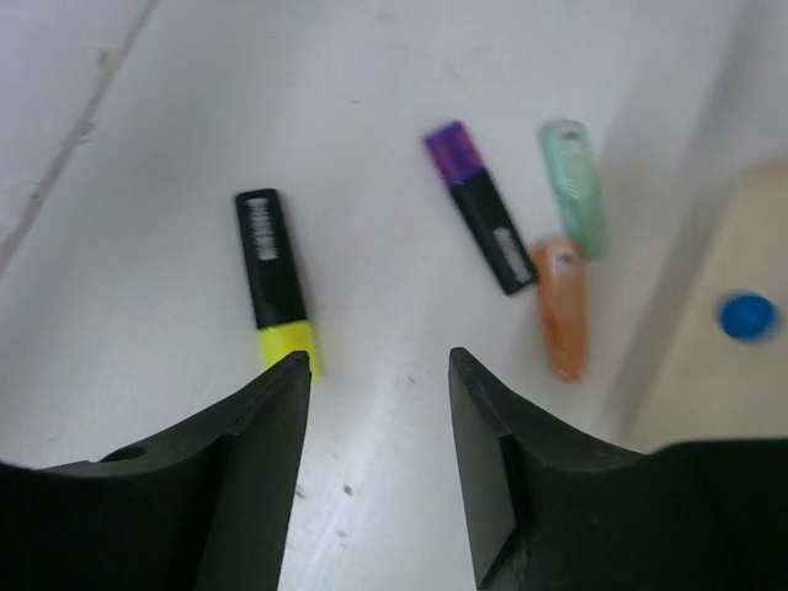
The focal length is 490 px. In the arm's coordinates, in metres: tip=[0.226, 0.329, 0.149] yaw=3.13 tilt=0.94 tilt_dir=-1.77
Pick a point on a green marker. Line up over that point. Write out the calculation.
Green marker: at (564, 142)
Where the gripper would land: (332, 344)
Error right in the image ≈ 0.137 m
Error up in the image ≈ 0.119 m
Image right, in the arm's axes = (cos(yaw), sin(yaw)) = (cos(3.13), sin(3.13)) = (-1.000, 0.012)
Image up, in the arm's axes = (-sin(yaw), cos(yaw)) = (-0.012, -1.000)
Move = error right × image right + error up × image up = 0.137 × (-1.000, 0.012) + 0.119 × (-0.012, -1.000) = (-0.138, -0.117) m
New position = tip + move = (0.226, 0.329) + (-0.138, -0.117) = (0.088, 0.212) m
Length of the move = √((-0.138)² + (-0.117)²) = 0.181 m
Already lined up (within 0.02 m)? 0.181 ≥ 0.02, so no
